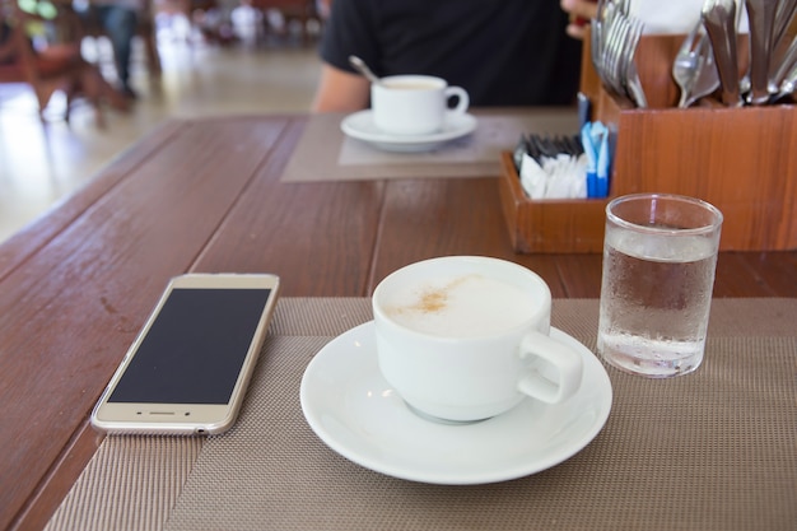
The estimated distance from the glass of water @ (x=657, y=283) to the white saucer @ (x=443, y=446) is 149 millimetres.
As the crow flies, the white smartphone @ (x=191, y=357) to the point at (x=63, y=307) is 125 millimetres.
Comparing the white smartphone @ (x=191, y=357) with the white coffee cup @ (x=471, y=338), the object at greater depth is the white smartphone.
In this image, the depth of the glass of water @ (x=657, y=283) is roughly 583 millimetres.
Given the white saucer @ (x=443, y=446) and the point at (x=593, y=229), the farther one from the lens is the point at (x=593, y=229).
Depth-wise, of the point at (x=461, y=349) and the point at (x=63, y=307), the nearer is the point at (x=461, y=349).
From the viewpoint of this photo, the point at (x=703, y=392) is 567 millimetres away.
